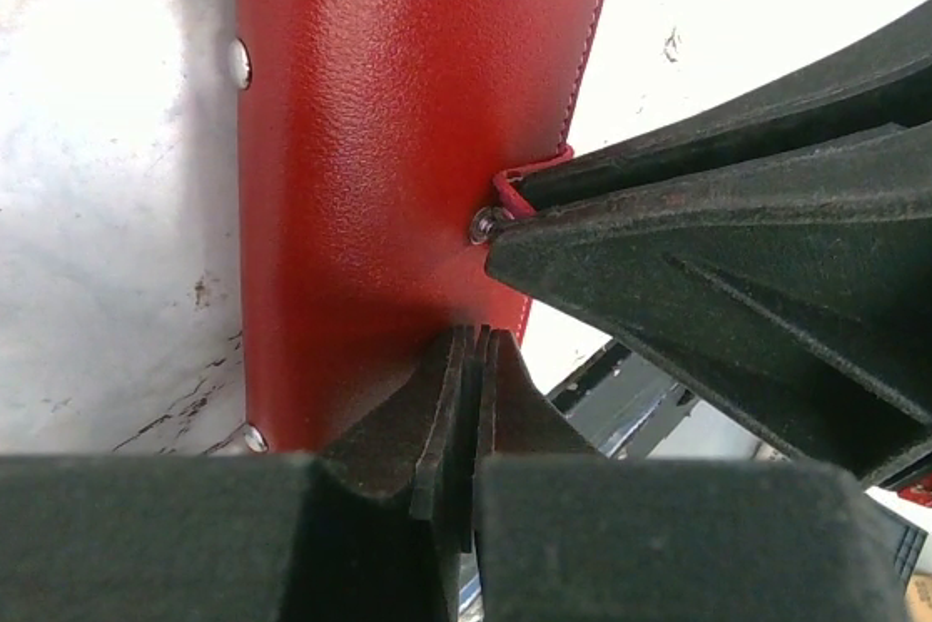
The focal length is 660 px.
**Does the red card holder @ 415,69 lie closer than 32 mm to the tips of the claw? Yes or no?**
No

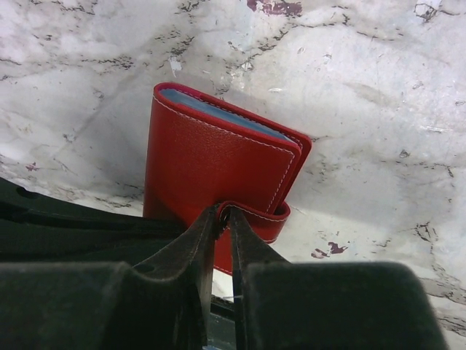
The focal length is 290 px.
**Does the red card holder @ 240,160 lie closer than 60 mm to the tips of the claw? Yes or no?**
Yes

